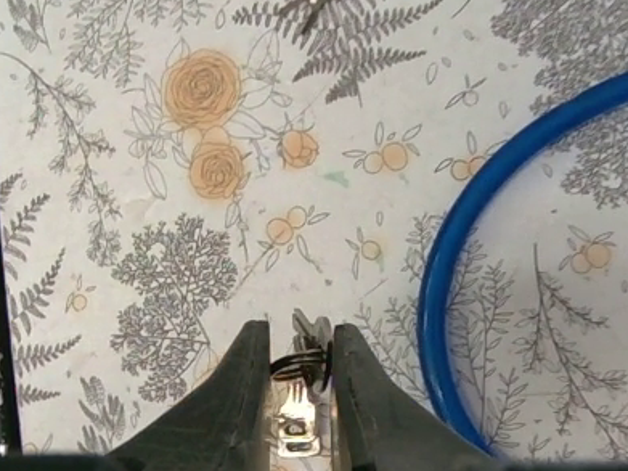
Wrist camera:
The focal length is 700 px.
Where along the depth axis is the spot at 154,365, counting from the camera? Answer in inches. 12
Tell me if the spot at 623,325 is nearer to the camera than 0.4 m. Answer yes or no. Yes
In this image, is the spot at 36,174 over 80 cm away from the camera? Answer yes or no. No
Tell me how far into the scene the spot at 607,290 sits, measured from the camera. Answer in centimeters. 28
